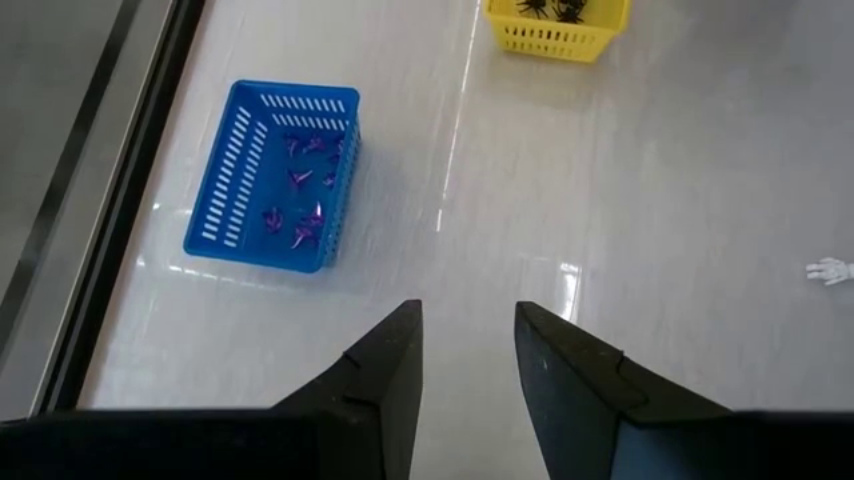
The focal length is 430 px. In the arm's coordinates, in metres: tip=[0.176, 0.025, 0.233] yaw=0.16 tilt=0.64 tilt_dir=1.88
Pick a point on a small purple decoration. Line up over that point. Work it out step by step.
Small purple decoration: at (274, 219)
Going straight down, the gripper lands at: (480, 355)
Offset right in the picture ≈ -0.179 m
Offset up in the picture ≈ 0.119 m
Picture right, in the arm's axes = (cos(yaw), sin(yaw)) = (cos(0.16), sin(0.16)) = (0.987, 0.159)
Picture up, in the arm's axes = (-sin(yaw), cos(yaw)) = (-0.159, 0.987)
Move = offset right × picture right + offset up × picture up = -0.179 × (0.987, 0.159) + 0.119 × (-0.159, 0.987) = (-0.196, 0.089) m
New position = tip + move = (0.176, 0.025) + (-0.196, 0.089) = (-0.020, 0.114) m
Length of the move = √((-0.196)² + 0.089²) = 0.215 m
Lined up already (within 0.02 m)? 0.215 ≥ 0.02, so no
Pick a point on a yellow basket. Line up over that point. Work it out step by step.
Yellow basket: at (529, 35)
Going straight down, the gripper lands at: (480, 355)
Offset right in the picture ≈ 0.052 m
Offset up in the picture ≈ 0.263 m
Picture right, in the arm's axes = (cos(yaw), sin(yaw)) = (cos(0.16), sin(0.16)) = (0.987, 0.159)
Picture up, in the arm's axes = (-sin(yaw), cos(yaw)) = (-0.159, 0.987)
Move = offset right × picture right + offset up × picture up = 0.052 × (0.987, 0.159) + 0.263 × (-0.159, 0.987) = (0.010, 0.268) m
New position = tip + move = (0.176, 0.025) + (0.010, 0.268) = (0.186, 0.293) m
Length of the move = √(0.010² + 0.268²) = 0.268 m
Lined up already (within 0.02 m)? 0.268 ≥ 0.02, so no
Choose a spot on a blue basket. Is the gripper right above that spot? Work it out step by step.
Blue basket: at (280, 115)
Going straight down, the gripper lands at: (480, 355)
Offset right in the picture ≈ -0.173 m
Offset up in the picture ≈ 0.211 m
Picture right, in the arm's axes = (cos(yaw), sin(yaw)) = (cos(0.16), sin(0.16)) = (0.987, 0.159)
Picture up, in the arm's axes = (-sin(yaw), cos(yaw)) = (-0.159, 0.987)
Move = offset right × picture right + offset up × picture up = -0.173 × (0.987, 0.159) + 0.211 × (-0.159, 0.987) = (-0.204, 0.181) m
New position = tip + move = (0.176, 0.025) + (-0.204, 0.181) = (-0.028, 0.206) m
Length of the move = √((-0.204)² + 0.181²) = 0.273 m
Lined up (within 0.02 m)? 0.273 ≥ 0.02, so no
